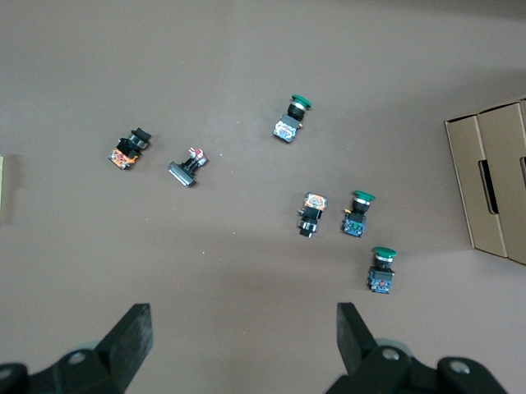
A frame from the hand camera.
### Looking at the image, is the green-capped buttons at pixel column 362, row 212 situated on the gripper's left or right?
Right

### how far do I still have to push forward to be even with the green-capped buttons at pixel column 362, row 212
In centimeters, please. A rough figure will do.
~40cm

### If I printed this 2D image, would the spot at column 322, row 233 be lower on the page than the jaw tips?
No

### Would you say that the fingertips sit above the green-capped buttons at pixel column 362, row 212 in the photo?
No

